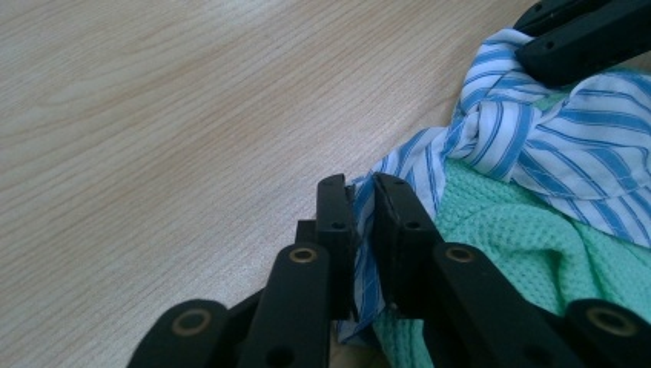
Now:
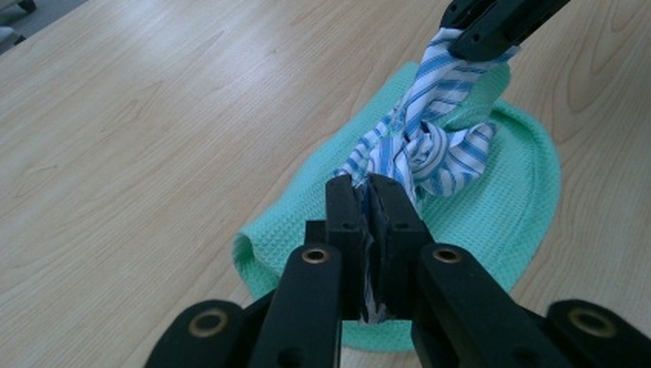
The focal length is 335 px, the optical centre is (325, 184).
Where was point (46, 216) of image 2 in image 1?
out of view
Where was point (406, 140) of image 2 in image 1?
moved
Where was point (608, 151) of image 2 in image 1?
out of view
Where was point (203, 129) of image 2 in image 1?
[265, 23]
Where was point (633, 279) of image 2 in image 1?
out of view
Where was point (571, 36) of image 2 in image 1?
out of view
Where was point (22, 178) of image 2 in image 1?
out of view
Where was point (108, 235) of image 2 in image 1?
[79, 179]
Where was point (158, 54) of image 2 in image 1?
out of view
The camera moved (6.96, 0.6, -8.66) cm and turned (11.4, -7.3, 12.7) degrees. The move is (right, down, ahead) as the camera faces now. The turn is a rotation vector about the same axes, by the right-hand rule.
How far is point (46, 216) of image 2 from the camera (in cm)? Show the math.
In image 1: out of view, so can't triangulate
Depth by eye ≈ 21.6 cm
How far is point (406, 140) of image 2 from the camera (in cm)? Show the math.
In image 1: it moved, so can't triangulate
Depth by eye ≈ 14.2 cm
